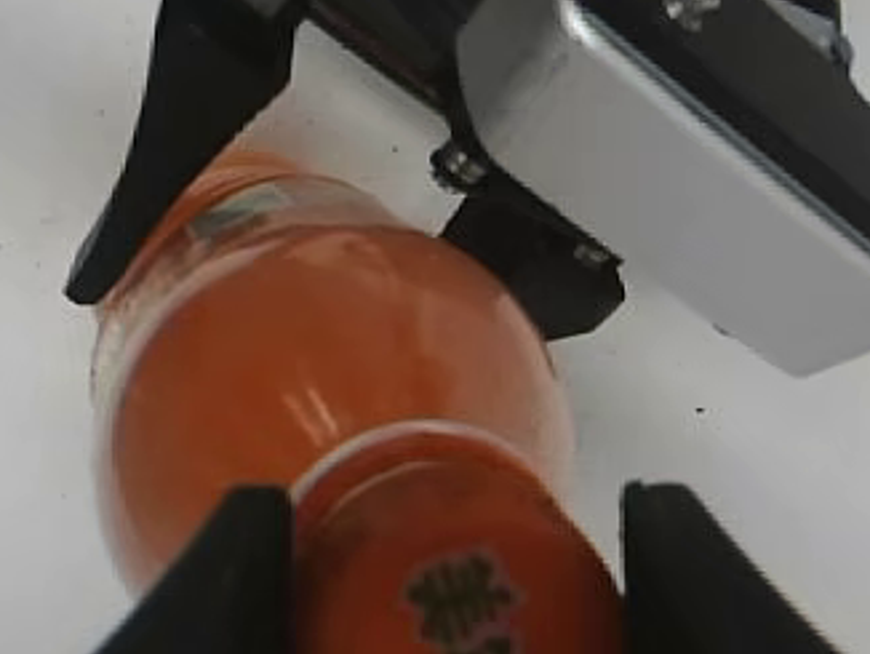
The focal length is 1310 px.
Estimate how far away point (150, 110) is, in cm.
22.1
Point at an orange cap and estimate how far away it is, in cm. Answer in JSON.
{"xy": [457, 612], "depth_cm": 10.8}
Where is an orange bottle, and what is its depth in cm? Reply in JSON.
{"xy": [297, 340], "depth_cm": 14.8}
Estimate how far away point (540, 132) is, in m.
0.15
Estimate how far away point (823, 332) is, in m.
0.17
